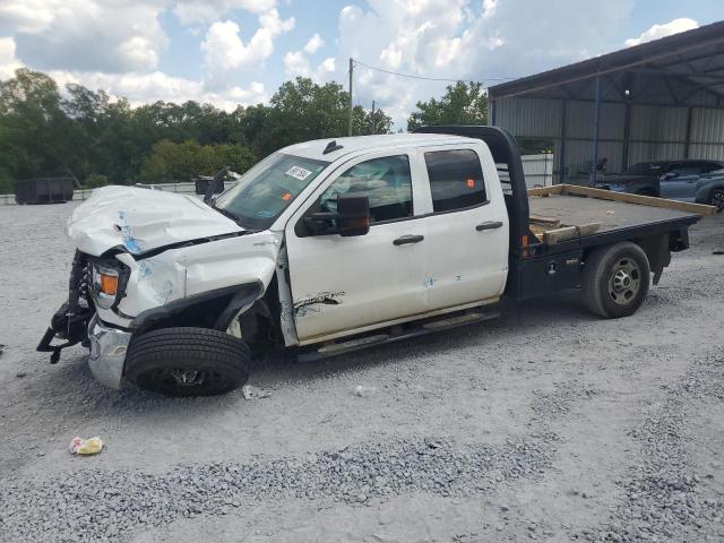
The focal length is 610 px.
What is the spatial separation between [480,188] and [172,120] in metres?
77.4

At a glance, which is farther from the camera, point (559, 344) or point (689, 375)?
point (559, 344)

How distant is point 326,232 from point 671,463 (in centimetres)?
273

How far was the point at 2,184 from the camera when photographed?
54469 millimetres

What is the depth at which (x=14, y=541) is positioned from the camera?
9.73 ft

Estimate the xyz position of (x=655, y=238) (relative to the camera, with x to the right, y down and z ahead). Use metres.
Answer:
(3.22, -0.37, 6.64)

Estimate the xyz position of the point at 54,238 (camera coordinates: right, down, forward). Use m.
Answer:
(-6.57, -0.71, 12.96)

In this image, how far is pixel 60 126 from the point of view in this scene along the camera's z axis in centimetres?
6166

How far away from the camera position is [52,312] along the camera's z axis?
6.95 metres

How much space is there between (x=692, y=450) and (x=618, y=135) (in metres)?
25.9

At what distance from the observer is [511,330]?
6055 millimetres

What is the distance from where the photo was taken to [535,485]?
11.0 ft

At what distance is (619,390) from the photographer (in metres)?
4.54

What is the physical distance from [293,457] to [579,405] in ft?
6.80

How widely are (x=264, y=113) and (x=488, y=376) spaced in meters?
65.7

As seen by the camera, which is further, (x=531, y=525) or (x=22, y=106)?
(x=22, y=106)

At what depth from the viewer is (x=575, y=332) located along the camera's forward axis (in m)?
5.96

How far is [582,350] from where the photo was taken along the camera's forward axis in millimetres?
5445

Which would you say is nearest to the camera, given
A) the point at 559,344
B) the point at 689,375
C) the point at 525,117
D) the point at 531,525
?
the point at 531,525

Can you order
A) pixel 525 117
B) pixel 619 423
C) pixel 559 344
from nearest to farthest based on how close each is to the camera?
pixel 619 423 < pixel 559 344 < pixel 525 117

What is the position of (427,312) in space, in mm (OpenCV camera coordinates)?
(568, 361, 5289)

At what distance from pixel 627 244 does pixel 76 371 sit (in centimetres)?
537
